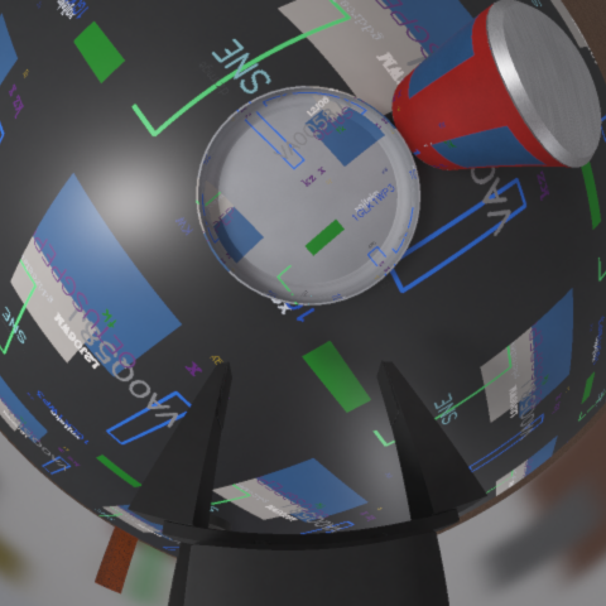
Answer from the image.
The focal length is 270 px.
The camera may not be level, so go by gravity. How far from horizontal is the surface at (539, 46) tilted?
0 degrees.
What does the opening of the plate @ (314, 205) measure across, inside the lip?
13cm.
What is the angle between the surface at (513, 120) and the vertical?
0 degrees.
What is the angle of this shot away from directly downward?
22 degrees.
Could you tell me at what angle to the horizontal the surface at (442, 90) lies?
90 degrees.
